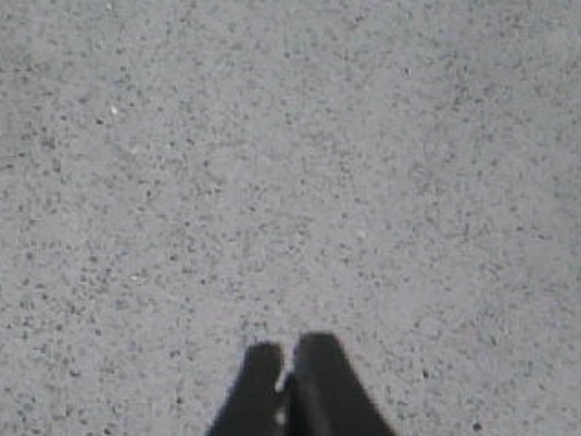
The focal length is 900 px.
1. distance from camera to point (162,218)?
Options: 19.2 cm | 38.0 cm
38.0 cm
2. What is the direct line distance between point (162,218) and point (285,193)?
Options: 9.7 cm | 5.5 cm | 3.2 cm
5.5 cm
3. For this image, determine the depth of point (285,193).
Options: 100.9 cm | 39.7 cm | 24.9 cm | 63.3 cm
39.7 cm
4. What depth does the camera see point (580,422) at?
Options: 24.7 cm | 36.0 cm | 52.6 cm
36.0 cm
